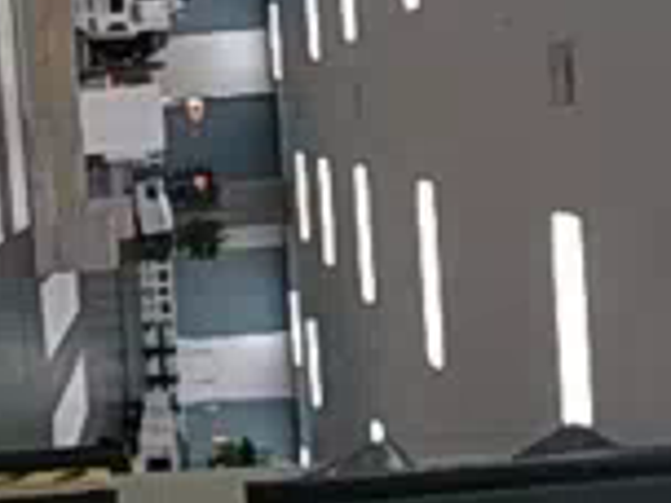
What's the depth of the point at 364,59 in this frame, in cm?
820.2 cm
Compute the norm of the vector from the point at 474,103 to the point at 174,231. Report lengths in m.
9.007 m
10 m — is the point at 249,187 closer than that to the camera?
nope
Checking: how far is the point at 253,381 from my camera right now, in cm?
1445.5 cm
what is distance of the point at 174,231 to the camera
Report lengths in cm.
1386.7 cm
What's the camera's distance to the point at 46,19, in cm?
682.7 cm
